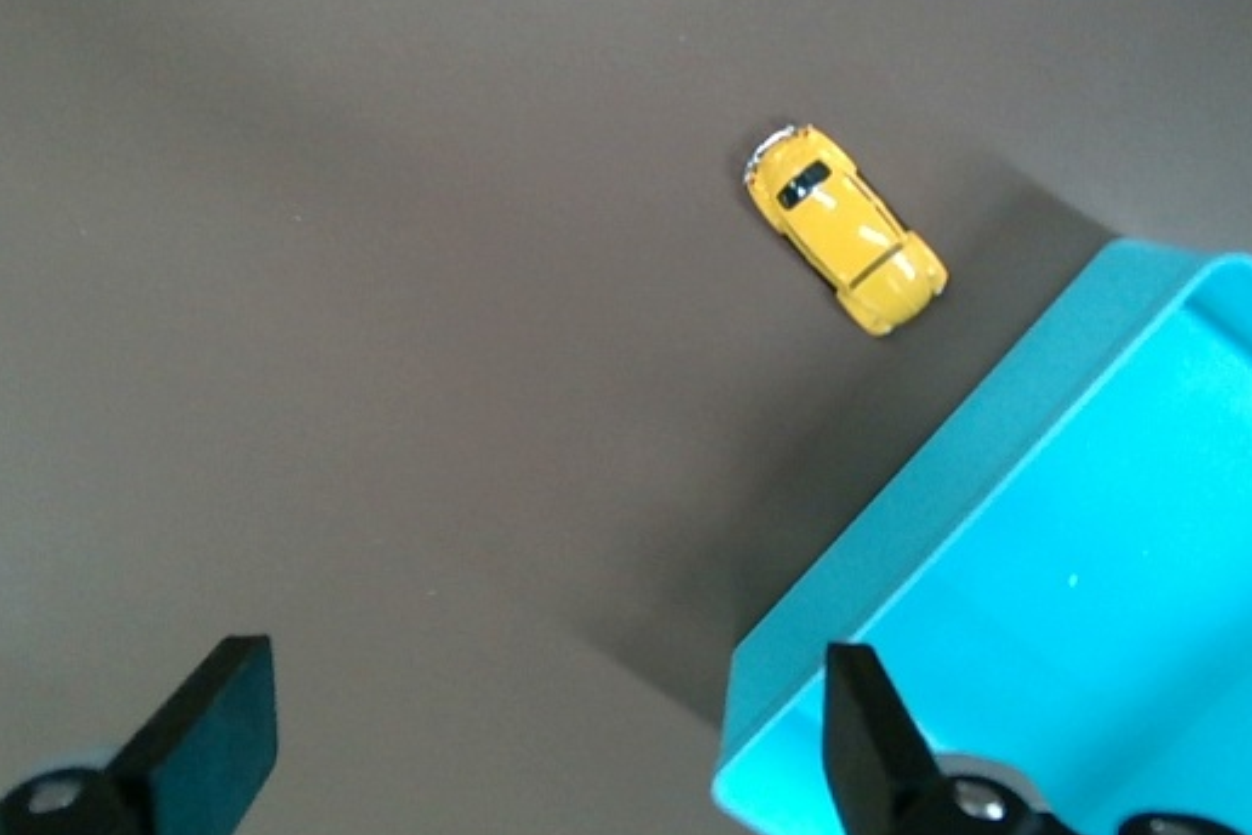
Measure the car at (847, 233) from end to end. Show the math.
Physical size ≈ 10.7 cm
Edge pixels: (768, 141), (917, 314)
Size in pixels = √((917 - 768)² + (314 - 141)²) = 228 px
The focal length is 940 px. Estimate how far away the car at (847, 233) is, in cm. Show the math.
Distance = focal length × physical size / size in pixels = 940 × 10.7 / 228 = 44.1 cm
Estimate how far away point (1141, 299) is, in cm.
37.4
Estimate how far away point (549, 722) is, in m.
0.54
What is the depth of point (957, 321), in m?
0.46
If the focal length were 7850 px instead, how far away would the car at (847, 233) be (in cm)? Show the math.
Distance = focal length × physical size / size in pixels = 7850 × 10.7 / 228 = 368.4 cm
